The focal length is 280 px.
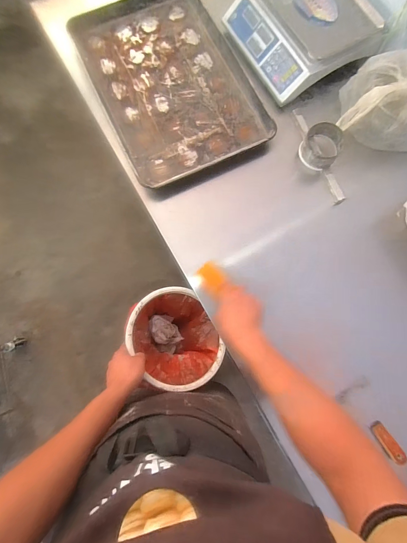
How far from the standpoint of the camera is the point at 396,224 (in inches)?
29.92

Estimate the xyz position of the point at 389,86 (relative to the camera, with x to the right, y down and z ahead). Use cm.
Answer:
(45.1, -44.7, 65.6)

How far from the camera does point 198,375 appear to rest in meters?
0.69

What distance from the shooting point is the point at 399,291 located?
0.72 metres

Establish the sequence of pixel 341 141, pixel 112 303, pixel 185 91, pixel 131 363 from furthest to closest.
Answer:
pixel 112 303 > pixel 185 91 > pixel 341 141 > pixel 131 363

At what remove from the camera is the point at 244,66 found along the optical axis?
79.9 centimetres

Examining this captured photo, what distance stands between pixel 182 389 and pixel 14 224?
1463 millimetres

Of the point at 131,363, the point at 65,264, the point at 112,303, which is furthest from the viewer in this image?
the point at 65,264

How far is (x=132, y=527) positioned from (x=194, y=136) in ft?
2.67

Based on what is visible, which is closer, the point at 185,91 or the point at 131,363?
the point at 131,363

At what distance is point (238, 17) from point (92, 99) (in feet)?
1.60

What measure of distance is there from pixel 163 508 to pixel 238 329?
0.30m

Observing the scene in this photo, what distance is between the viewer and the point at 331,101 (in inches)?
31.77

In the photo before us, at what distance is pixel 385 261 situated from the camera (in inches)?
28.89

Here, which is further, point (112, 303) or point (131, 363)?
point (112, 303)

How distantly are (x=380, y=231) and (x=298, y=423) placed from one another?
605 millimetres

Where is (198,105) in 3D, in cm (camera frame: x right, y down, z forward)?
(-1.5, -48.3, 80.1)

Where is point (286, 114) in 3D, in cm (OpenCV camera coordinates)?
(24.2, -45.9, 79.7)

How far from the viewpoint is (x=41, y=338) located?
1523 mm

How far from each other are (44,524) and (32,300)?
138.4 cm

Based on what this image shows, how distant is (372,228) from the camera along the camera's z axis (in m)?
0.77

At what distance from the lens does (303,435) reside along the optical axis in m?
0.39

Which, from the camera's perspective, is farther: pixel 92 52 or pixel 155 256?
pixel 155 256
